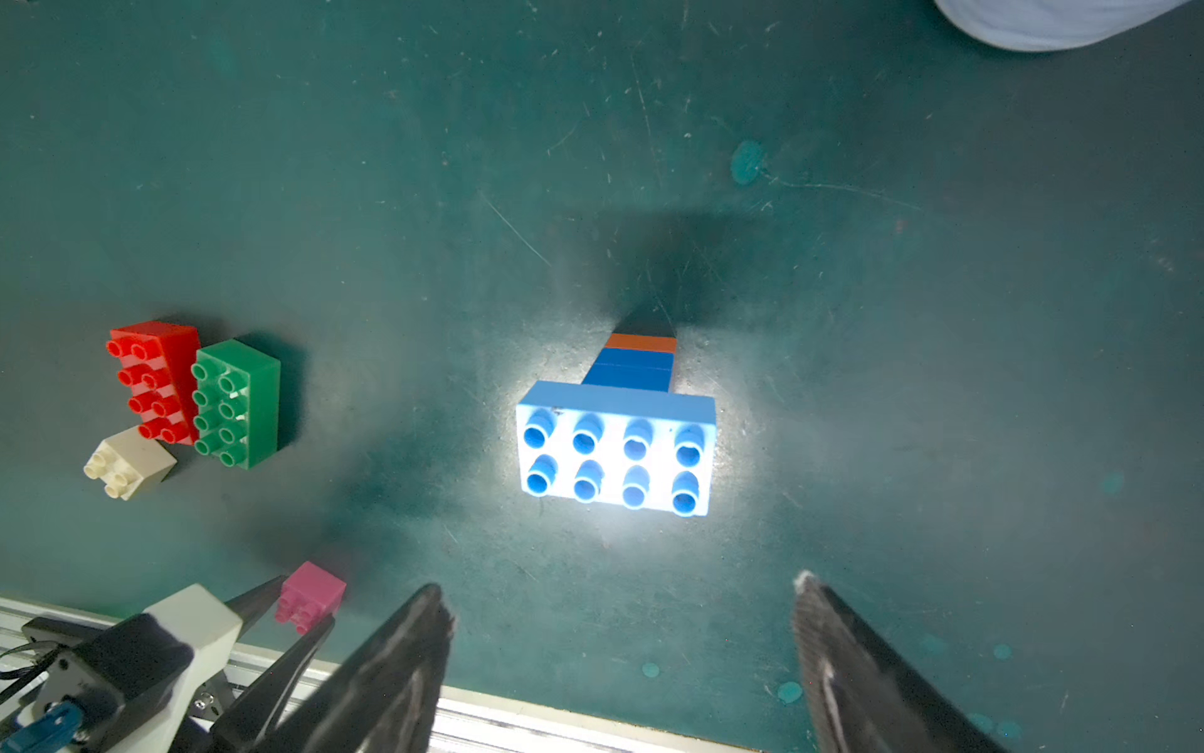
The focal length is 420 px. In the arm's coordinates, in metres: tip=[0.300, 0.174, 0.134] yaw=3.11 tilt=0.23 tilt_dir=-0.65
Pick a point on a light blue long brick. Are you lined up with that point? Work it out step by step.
Light blue long brick: at (616, 450)
Going straight down, the gripper lands at: (631, 500)
Offset right in the picture ≈ -0.005 m
Offset up in the picture ≈ 0.015 m
Picture right, in the arm's axes = (cos(yaw), sin(yaw)) = (cos(3.11), sin(3.11)) = (-1.000, 0.032)
Picture up, in the arm's axes = (-sin(yaw), cos(yaw)) = (-0.032, -1.000)
Move = offset right · picture right + offset up · picture up = -0.005 · (-1.000, 0.032) + 0.015 · (-0.032, -1.000) = (0.005, -0.015) m
Target = tip + move = (0.300, 0.174) + (0.005, -0.015) = (0.305, 0.159) m
Distance to move = √(0.005² + (-0.015)²) = 0.016 m
Lined up (within 0.02 m)? 0.016 < 0.02, so yes
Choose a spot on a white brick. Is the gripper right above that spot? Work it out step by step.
White brick: at (129, 463)
Going straight down, the gripper lands at: (631, 500)
Offset right in the picture ≈ -0.341 m
Offset up in the picture ≈ -0.066 m (as if seen from straight overhead; perspective puts the point's pixel above the landing spot)
Picture right, in the arm's axes = (cos(yaw), sin(yaw)) = (cos(3.11), sin(3.11)) = (-1.000, 0.032)
Picture up, in the arm's axes = (-sin(yaw), cos(yaw)) = (-0.032, -1.000)
Move = offset right · picture right + offset up · picture up = -0.341 · (-1.000, 0.032) + (-0.066) · (-0.032, -1.000) = (0.343, 0.055) m
Target = tip + move = (0.300, 0.174) + (0.343, 0.055) = (0.643, 0.229) m
Distance to move = √(0.343² + 0.055²) = 0.347 m
Lined up (within 0.02 m)? 0.347 ≥ 0.02, so no
